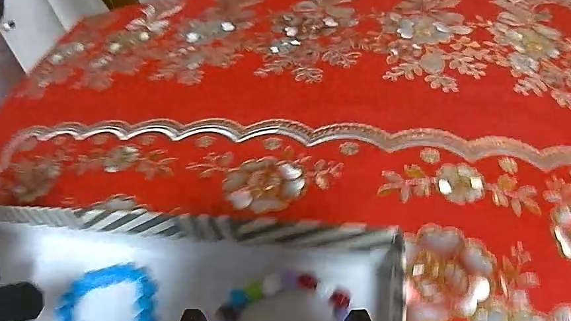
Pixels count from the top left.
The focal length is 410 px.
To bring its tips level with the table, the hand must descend 6.5 centimeters.
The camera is 19.0 centimeters above the table.
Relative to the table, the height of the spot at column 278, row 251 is 1.6 centimeters.
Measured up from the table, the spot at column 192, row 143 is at 0.0 centimeters.
